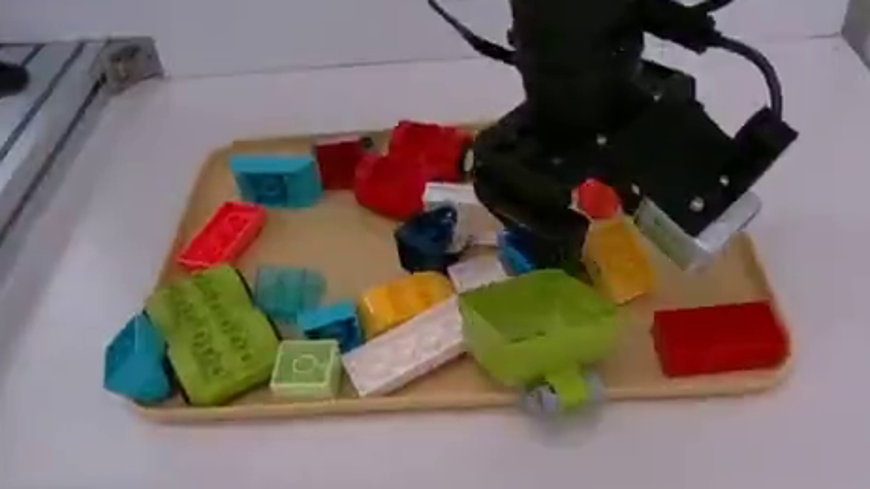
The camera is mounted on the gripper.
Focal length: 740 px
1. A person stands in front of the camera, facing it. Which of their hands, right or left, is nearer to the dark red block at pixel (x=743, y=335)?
left
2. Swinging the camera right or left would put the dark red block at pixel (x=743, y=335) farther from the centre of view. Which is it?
left
